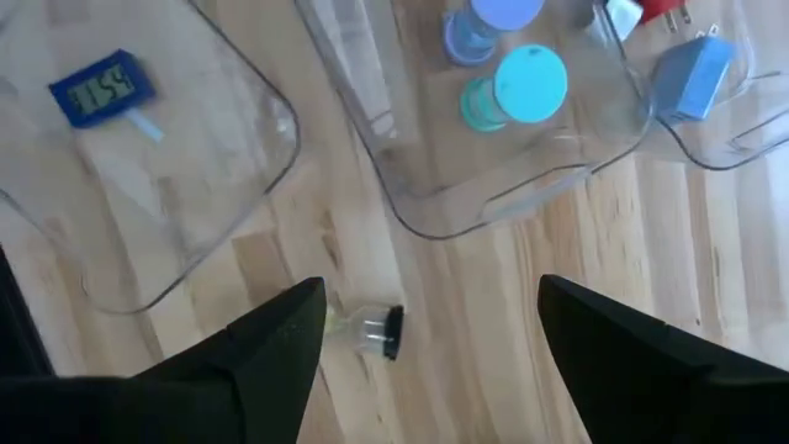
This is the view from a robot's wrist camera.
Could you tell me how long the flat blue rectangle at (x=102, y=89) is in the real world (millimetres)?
66 millimetres
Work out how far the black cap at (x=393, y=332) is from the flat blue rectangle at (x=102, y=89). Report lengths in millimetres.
294 millimetres
